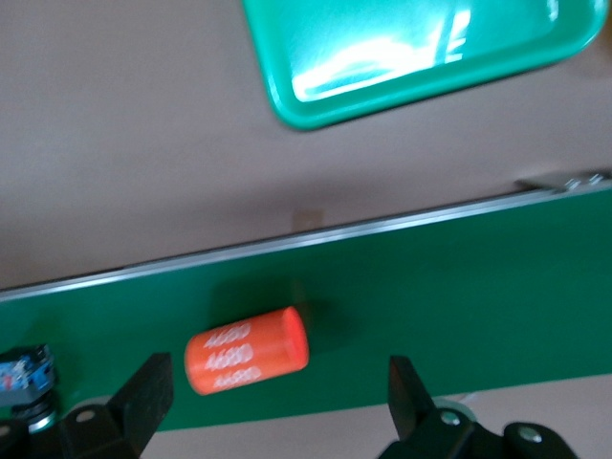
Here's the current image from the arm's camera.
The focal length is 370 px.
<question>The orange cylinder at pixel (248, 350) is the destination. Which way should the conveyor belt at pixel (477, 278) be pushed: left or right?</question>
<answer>left</answer>
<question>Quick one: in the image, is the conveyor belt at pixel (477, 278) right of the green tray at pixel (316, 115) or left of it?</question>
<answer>right</answer>
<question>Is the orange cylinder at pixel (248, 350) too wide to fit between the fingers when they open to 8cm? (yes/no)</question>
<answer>no</answer>
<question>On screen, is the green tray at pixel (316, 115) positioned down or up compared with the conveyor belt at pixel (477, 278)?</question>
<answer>up</answer>
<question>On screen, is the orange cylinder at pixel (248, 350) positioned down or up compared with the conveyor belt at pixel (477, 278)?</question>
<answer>down</answer>
